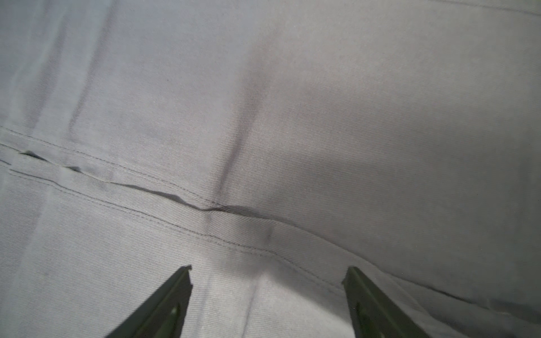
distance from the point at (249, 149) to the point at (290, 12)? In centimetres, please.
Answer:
About 12.3 centimeters apart.
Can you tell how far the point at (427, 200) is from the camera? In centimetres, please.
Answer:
It's roughly 13.8 centimeters from the lens.
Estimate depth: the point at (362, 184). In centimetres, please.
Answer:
Roughly 14.6 centimeters from the viewpoint.
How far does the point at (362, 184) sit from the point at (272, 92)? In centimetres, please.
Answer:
About 10.1 centimeters.
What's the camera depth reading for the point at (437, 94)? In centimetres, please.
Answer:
It's about 14.7 centimeters away.
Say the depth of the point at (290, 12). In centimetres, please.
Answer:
The point at (290, 12) sits about 17.2 centimeters away.
